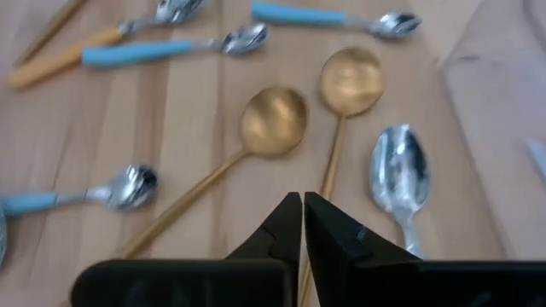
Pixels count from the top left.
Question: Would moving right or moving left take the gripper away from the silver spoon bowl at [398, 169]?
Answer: left

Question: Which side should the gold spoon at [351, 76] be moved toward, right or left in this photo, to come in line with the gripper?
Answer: left

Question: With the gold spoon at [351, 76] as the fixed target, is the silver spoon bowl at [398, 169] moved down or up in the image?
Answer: up

